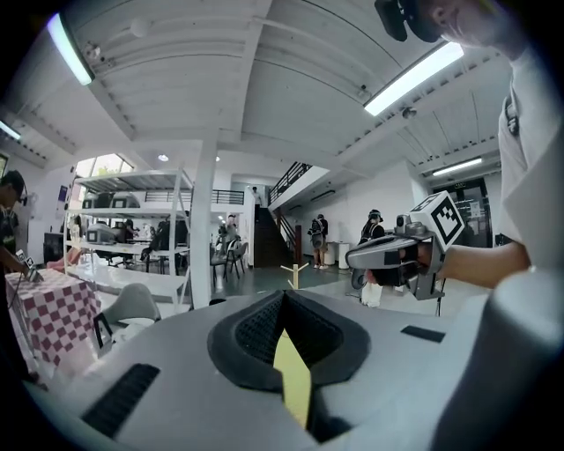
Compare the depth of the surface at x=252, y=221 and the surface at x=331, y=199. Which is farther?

surface at x=331, y=199

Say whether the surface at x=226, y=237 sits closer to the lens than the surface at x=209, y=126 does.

no

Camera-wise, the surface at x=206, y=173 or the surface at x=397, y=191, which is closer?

surface at x=206, y=173

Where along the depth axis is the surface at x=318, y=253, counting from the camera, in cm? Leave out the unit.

377

